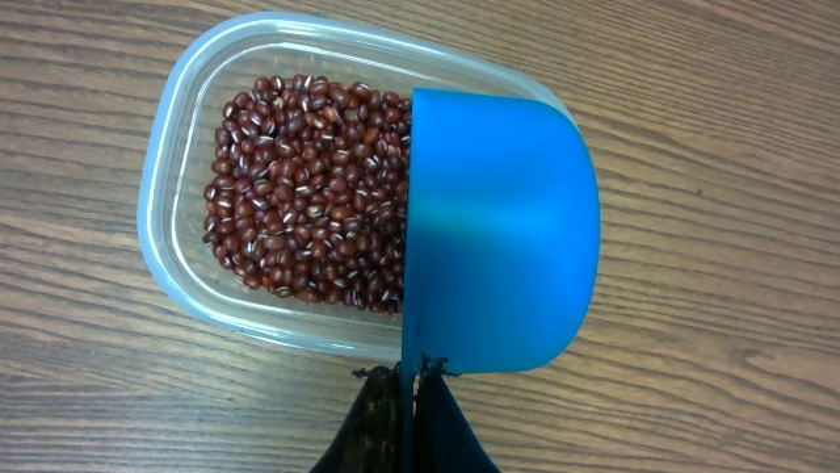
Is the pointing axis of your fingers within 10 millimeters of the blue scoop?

no

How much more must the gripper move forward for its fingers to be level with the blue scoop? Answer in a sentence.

Looking down the gripper's axis, the fingertips are behind the blue scoop by 36 millimeters.

